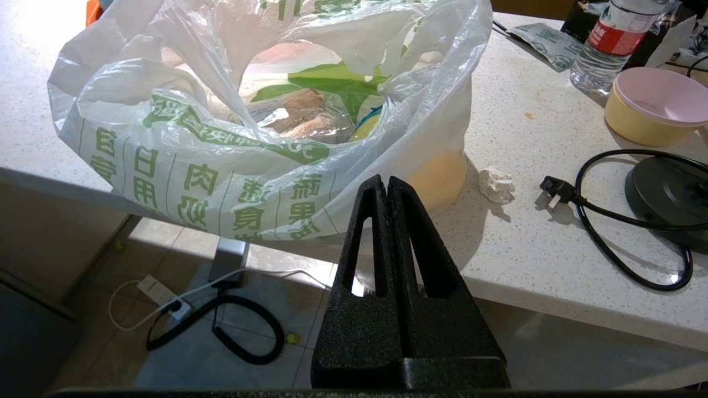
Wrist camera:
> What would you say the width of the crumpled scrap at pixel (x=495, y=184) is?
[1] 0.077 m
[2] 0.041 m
2
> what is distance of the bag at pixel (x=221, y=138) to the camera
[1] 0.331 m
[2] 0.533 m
1
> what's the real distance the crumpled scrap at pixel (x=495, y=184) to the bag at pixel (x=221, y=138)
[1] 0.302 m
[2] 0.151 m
1
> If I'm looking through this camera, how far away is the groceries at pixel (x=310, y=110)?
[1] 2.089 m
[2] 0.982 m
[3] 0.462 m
3
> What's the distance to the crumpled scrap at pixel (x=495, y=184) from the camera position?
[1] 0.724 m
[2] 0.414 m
2
